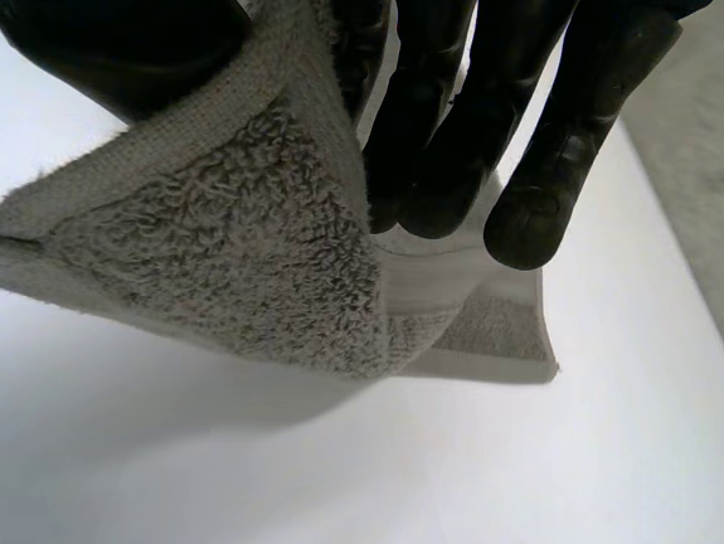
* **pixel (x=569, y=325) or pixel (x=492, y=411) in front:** pixel (x=492, y=411)
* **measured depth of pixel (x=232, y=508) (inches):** 9.1
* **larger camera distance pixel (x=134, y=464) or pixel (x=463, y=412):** pixel (x=463, y=412)
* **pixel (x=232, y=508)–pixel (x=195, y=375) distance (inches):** 2.5
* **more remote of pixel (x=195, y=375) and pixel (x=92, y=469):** pixel (x=195, y=375)
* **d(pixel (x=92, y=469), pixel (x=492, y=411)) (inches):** 9.7
